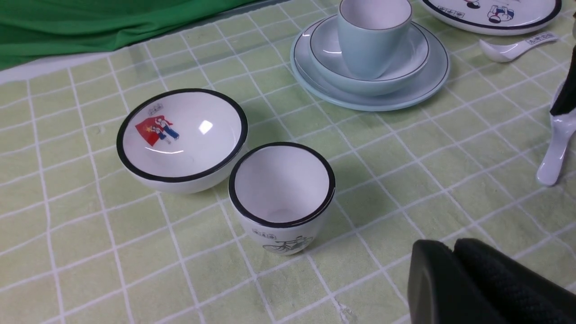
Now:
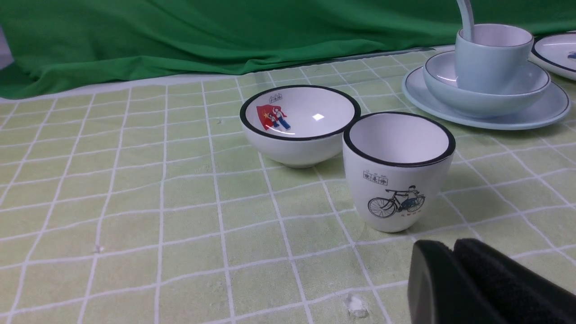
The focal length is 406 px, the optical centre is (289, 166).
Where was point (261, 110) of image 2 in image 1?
[142, 127]
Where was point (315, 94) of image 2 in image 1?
[197, 100]
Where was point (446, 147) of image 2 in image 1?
[327, 191]
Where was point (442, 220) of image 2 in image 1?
[334, 230]
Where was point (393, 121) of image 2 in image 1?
[278, 154]
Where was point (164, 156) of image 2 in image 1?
[43, 193]
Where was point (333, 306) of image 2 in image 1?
out of view
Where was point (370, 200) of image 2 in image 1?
[263, 245]
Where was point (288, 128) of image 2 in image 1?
[176, 137]
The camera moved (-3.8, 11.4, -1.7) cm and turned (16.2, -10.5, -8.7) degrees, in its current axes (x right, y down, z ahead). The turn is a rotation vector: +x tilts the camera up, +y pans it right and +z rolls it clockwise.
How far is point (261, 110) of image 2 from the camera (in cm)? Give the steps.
Match in image 1: (142, 127)
Lens distortion: small
Without the rotation = (142, 127) rotated by (-16.2, 10.5, 8.7) degrees = (220, 226)
Shift in y = 226 - 110 = 116 px
Pixels from centre = 226 - 166 = 60 px
Depth = (focal length × move down - pixels from centre × move ahead) / shift = (406 × 11.4 - 60 × (-1.7)) / 116 = (4628.4 - (-102)) / 116 = 4730.4 / 116 = 40.8 cm
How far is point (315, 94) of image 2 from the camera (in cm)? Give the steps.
Match in image 1: (197, 100)
Lens distortion: small
Without the rotation = (197, 100) rotated by (-16.2, 10.5, 8.7) degrees = (276, 208)
Shift in y = 208 - 94 = 114 px
Pixels from centre = 208 - 166 = 42 px
Depth = (focal length × move down - pixels from centre × move ahead) / shift = (406 × 11.4 - 42 × (-1.7)) / 114 = (4628.4 - (-71.4)) / 114 = 4699.8 / 114 = 41.2 cm
